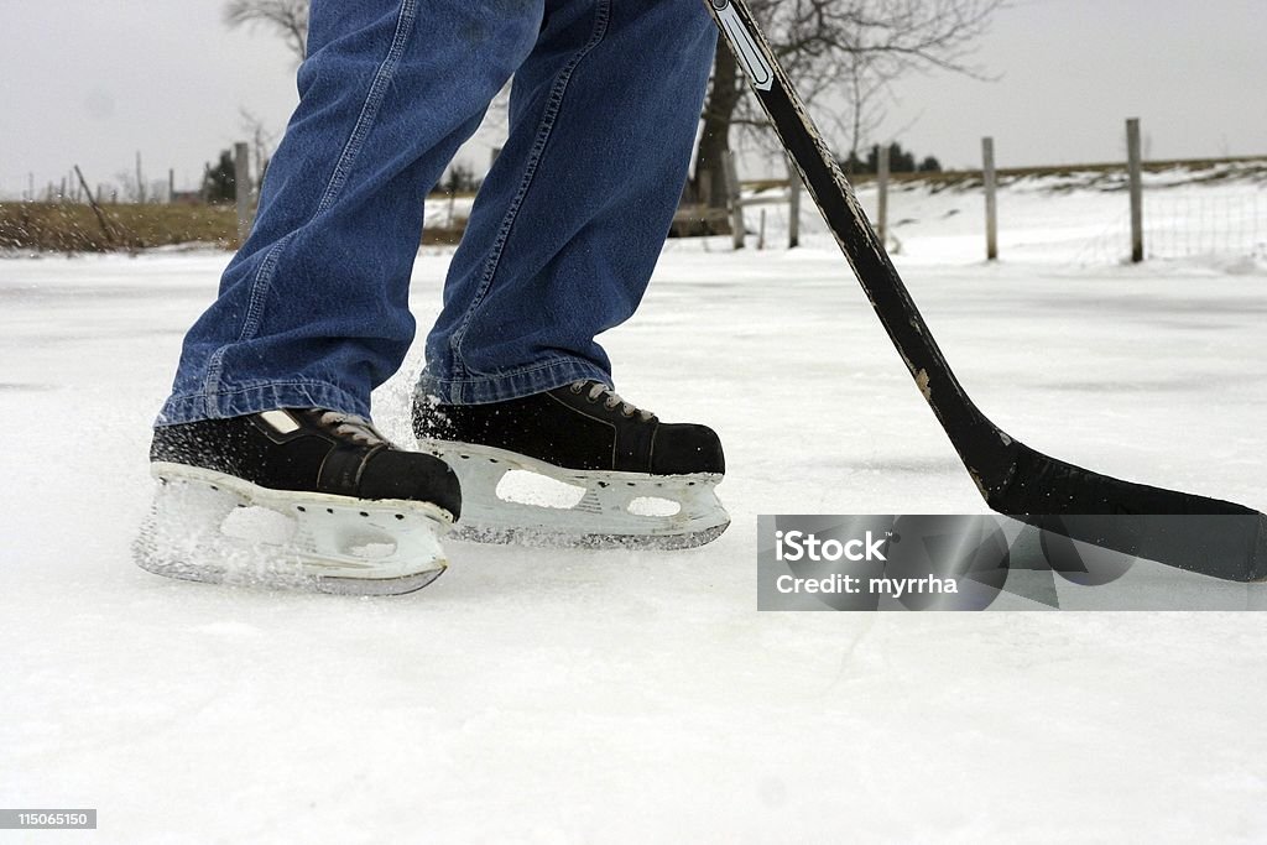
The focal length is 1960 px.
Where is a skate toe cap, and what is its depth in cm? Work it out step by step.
Position in the image: (412, 479)
Endpoints: (365, 469), (460, 490)
Size in pixels = sqrt((460 - 365)**2 + (490 - 469)**2) = 97 px
Physical size ~ 8.6 cm
Distance = focal length * physical size / size in pixels = 1960 * 8.6 / 97 = 173.8 cm
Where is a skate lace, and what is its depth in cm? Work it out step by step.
Position in the image: (611, 400)
Endpoints: (573, 381), (651, 417)
Size in pixels = sqrt((651 - 573)**2 + (417 - 381)**2) = 86 px
Physical size ~ 8.8 cm
Distance = focal length * physical size / size in pixels = 1960 * 8.8 / 86 = 200.6 cm
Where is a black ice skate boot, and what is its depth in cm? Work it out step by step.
Position in the image: (296, 505)
Endpoints: (158, 494), (458, 515)
Size in pixels = sqrt((458 - 158)**2 + (515 - 494)**2) = 301 px
Physical size ~ 26.9 cm
Distance = focal length * physical size / size in pixels = 1960 * 26.9 / 301 = 175.2 cm
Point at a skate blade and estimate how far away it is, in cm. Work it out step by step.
Position in the image: (577, 505)
Endpoints: (420, 446), (729, 522)
Size in pixels = sqrt((729 - 420)**2 + (522 - 446)**2) = 318 px
Physical size ~ 32.2 cm
Distance = focal length * physical size / size in pixels = 1960 * 32.2 / 318 = 198.5 cm
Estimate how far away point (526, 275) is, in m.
2.018
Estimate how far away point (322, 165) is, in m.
1.793
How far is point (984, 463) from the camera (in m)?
1.778
